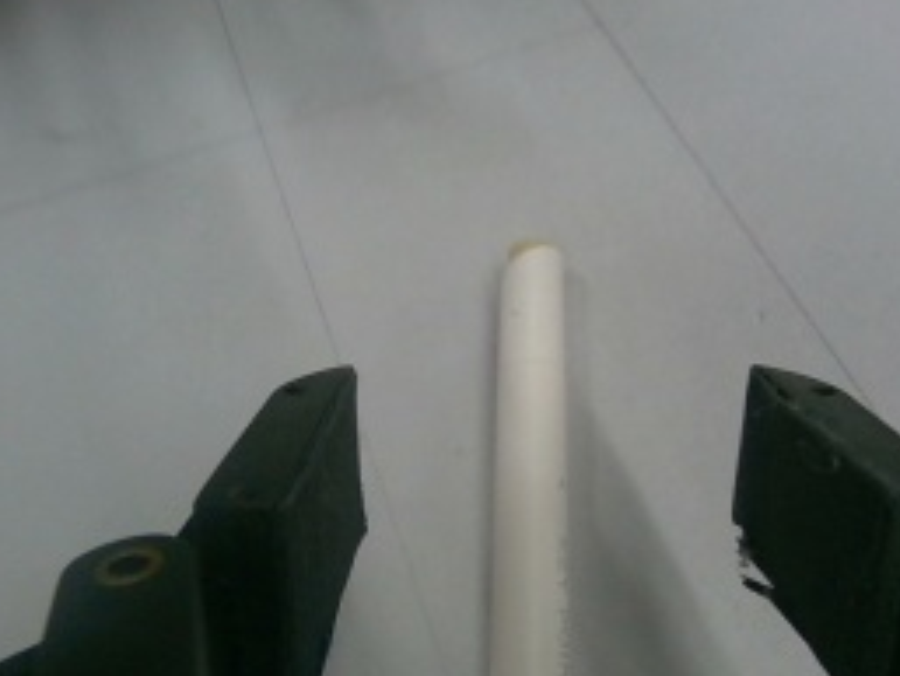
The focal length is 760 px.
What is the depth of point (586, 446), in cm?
14.3
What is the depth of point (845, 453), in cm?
7.6
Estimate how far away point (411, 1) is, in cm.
20.3
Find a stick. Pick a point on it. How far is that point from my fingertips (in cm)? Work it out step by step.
Where the fingertips would meet: at (542, 425), depth ≈ 11.2 cm
Stick: at (530, 527), depth ≈ 12.6 cm
Ahead = object depth - fingertip depth = 12.6 - 11.2 = 1.4 cm
Right of the fingertips ≈ -0.1 cm
Down from the fingertips ≈ 1.8 cm
Straight-line distance = sqrt(ahead^2 + right^2 + down^2) = sqrt(1.4^2 + (-0.1)^2 + 1.8^2) = 2.3 cm
